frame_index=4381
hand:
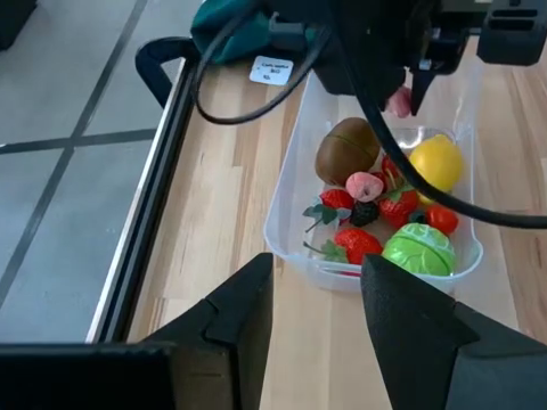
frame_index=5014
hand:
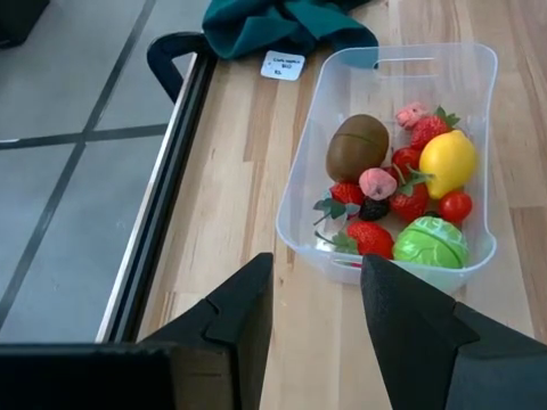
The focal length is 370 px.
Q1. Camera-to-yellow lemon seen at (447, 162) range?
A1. Roughly 276 mm

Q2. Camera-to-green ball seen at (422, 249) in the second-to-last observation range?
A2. Roughly 237 mm

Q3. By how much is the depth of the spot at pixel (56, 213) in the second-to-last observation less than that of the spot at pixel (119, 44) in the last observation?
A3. 662 mm

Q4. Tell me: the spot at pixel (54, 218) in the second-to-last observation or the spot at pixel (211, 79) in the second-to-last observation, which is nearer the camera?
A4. The spot at pixel (211, 79) in the second-to-last observation

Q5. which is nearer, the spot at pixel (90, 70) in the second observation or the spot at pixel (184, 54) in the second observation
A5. The spot at pixel (184, 54) in the second observation

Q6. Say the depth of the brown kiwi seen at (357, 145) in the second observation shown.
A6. Roughly 307 mm

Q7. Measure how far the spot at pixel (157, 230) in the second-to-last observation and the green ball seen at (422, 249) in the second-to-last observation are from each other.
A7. Roughly 263 mm

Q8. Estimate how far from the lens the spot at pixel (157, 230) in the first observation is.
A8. Roughly 386 mm

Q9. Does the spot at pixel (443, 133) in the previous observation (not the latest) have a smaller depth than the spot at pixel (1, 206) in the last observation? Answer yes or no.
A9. Yes

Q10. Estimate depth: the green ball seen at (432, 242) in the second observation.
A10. Roughly 236 mm

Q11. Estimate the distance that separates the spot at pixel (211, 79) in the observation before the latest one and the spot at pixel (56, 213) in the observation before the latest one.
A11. Roughly 1593 mm

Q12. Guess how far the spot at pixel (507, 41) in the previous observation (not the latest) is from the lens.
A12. Roughly 193 mm

